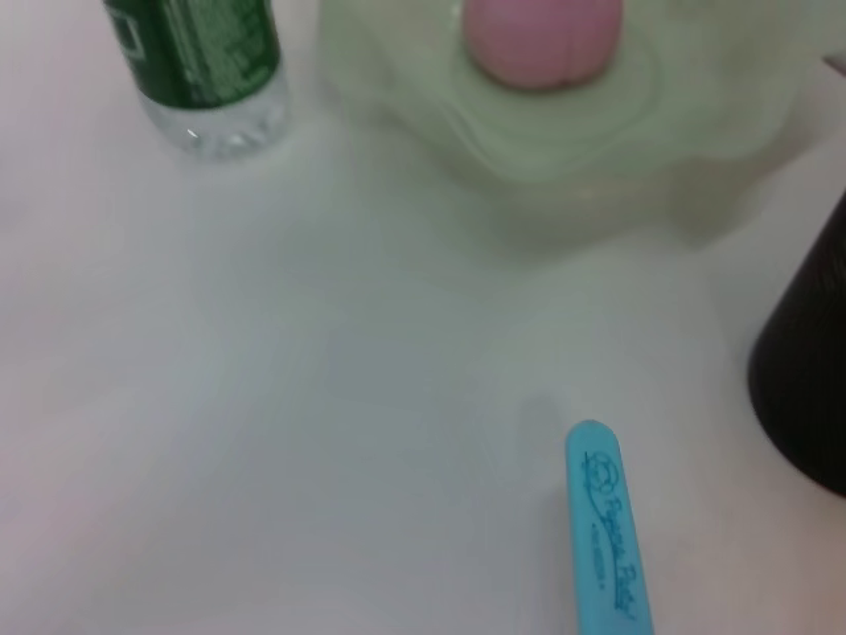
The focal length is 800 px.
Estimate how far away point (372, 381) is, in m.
0.274
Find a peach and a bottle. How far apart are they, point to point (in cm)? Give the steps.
Peach: at (542, 32), depth ≈ 31.5 cm
Bottle: at (200, 60), depth ≈ 28.3 cm
Offset across the image ≈ 12.6 cm
Depth offset = 31.5 − 28.3 = 3.2 cm
Distance = √(offset across the image² + depth offset²) = √(12.6² + 3.2²) = 13.0 cm
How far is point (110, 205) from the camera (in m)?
0.318
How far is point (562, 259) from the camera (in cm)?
30.0
